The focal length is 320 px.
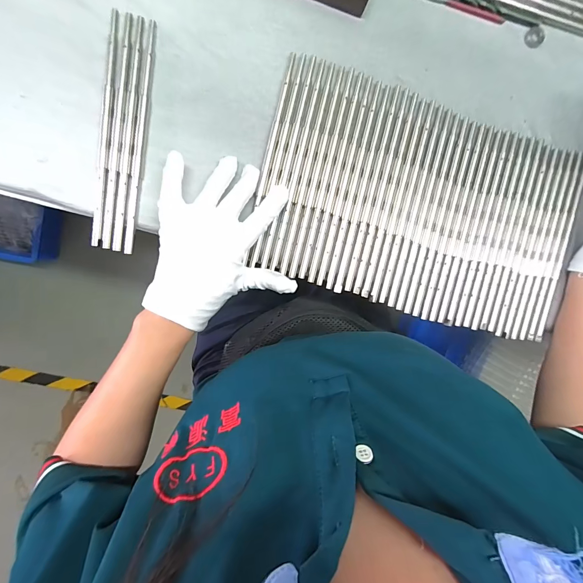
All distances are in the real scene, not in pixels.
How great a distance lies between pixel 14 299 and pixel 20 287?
4.2 centimetres

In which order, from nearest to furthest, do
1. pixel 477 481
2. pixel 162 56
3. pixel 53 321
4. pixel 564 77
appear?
pixel 477 481 → pixel 162 56 → pixel 564 77 → pixel 53 321

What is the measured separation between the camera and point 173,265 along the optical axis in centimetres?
28.8

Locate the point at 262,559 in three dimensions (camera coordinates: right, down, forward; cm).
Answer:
(-1.4, 12.8, 15.1)

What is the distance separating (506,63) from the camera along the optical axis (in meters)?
0.33

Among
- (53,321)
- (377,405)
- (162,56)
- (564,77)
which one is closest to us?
(377,405)

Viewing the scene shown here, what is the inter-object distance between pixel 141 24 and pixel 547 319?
0.51 metres

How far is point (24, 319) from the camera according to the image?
106.2 centimetres

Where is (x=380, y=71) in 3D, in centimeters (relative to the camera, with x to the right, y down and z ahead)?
(9.0, -22.2, 31.9)

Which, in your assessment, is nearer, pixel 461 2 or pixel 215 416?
pixel 215 416

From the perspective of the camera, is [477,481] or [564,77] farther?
[564,77]

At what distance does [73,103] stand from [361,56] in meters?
0.28

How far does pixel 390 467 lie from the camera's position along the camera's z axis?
7.02 inches

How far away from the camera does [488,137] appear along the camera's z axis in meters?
0.33

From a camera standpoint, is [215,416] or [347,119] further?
[347,119]

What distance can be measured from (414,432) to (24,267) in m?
1.26

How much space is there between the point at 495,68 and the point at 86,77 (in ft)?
1.33

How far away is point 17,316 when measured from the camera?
1049 millimetres

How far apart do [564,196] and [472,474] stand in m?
0.33

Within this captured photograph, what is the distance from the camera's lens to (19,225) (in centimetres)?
84.6

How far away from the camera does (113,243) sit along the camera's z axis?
29.9cm

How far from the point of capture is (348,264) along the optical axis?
326mm

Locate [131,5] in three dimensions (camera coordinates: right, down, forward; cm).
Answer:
(-14.6, -26.2, 28.9)
